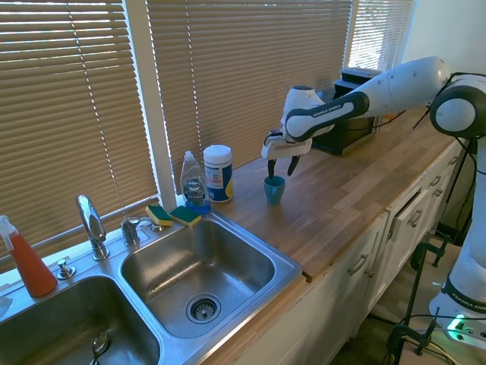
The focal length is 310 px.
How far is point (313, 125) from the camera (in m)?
0.859
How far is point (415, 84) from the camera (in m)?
0.694
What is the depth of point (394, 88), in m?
0.726
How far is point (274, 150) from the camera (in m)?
1.057
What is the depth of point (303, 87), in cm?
96.0
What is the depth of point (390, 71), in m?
0.755
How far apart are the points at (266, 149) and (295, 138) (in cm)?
15.9
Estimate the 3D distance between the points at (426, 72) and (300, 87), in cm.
36.6
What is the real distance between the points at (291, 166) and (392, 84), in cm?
50.6
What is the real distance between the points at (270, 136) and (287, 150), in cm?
9.5
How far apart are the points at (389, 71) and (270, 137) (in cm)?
40.7
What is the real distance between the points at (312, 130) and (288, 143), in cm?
19.8
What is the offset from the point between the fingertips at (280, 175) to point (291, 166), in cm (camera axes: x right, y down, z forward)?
4.0, -3.2, -0.4
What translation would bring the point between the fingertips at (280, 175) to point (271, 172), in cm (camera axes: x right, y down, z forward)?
-3.9, -1.0, -4.7
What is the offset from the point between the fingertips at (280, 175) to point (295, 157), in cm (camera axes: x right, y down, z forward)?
4.9, -6.4, -3.5
